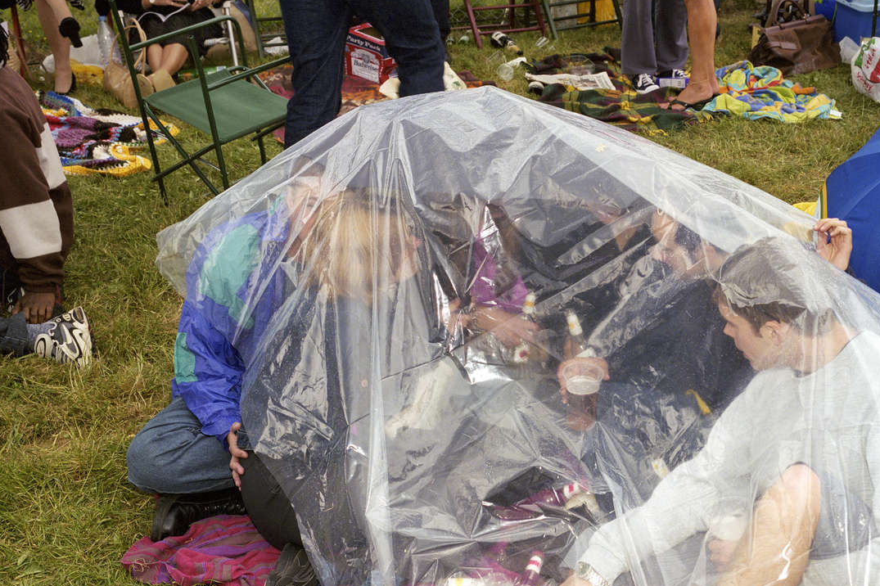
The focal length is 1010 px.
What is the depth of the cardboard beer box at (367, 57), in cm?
567.6
